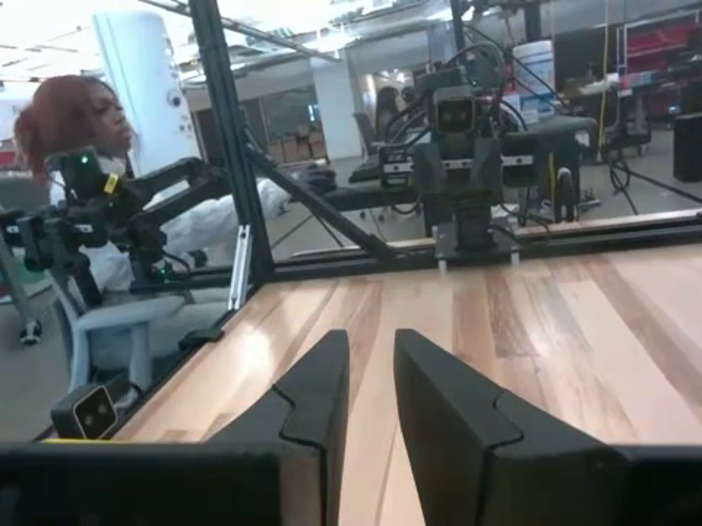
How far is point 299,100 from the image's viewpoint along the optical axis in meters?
4.637

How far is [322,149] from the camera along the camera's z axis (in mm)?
4740

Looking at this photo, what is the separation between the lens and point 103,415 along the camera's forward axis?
43.3 centimetres

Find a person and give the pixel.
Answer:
(76,132)

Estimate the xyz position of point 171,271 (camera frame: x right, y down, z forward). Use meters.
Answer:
(-0.348, 0.016, 0.904)

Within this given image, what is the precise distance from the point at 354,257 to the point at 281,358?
308mm

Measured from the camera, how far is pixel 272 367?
53.2cm

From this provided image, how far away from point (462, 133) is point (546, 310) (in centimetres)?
22.9

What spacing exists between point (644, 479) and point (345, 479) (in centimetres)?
34.5

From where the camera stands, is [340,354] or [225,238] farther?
[225,238]

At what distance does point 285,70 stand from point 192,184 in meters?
4.142

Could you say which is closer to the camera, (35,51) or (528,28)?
(528,28)

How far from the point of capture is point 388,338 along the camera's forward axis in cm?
55.6

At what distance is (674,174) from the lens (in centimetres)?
391.2

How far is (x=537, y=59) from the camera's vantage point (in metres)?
1.418

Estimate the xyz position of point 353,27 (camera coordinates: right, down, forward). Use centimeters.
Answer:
(1.6, -229.7, 463.0)

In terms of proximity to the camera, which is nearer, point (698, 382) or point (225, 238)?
point (698, 382)

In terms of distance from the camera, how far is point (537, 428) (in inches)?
2.52
